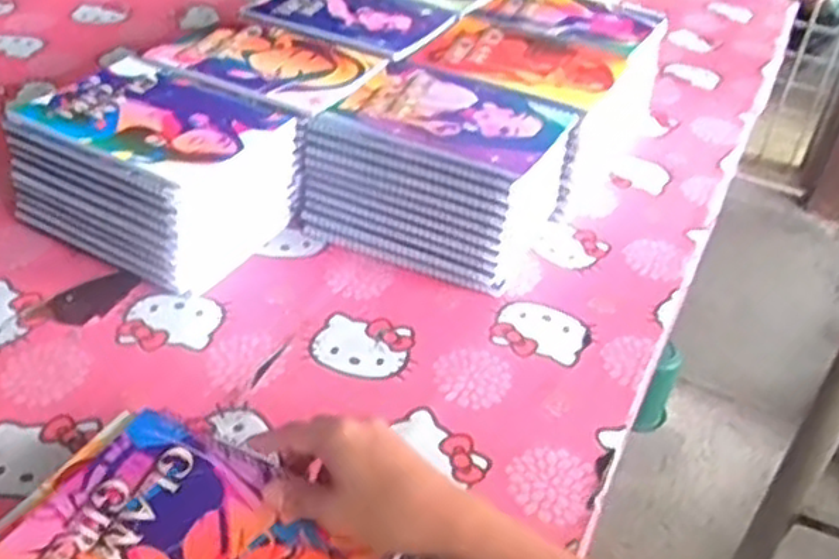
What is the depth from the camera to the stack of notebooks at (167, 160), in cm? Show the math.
Edges: (3, 111), (290, 221)
Actual size across the line of sight: about 27.6 cm
Apparent size = sqrt((290 - 3)^2 + (221 - 111)^2) = 307 px
Focal length: about 880 px
Depth = focal length * actual size / apparent size = 880 * 27.6 / 307 = 79.1 cm
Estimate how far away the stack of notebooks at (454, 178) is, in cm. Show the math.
Edges: (303, 127), (553, 210)
Actual size across the line of sight: about 24.7 cm
Apparent size = sqrt((553 - 303)^2 + (210 - 127)^2) = 263 px
Depth = focal length * actual size / apparent size = 880 * 24.7 / 263 = 82.6 cm
